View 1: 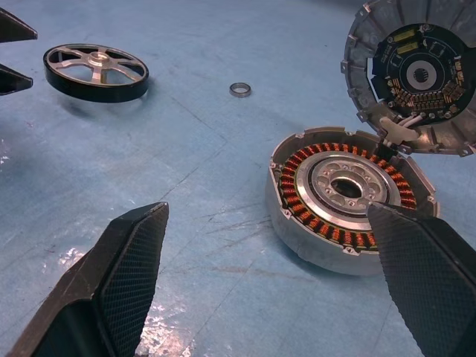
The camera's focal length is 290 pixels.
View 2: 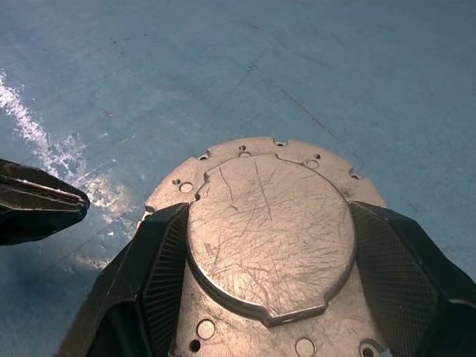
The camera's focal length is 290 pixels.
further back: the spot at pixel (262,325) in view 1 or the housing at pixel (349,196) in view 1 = The housing at pixel (349,196) in view 1
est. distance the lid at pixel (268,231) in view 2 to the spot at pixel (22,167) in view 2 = 3.4 inches
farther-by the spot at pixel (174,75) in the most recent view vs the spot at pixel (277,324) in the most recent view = 5.7 inches
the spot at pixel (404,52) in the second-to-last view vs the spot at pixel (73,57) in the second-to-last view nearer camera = The spot at pixel (404,52) in the second-to-last view
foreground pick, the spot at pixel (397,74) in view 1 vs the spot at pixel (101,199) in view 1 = The spot at pixel (397,74) in view 1
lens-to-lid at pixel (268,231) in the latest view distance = 3.7 inches
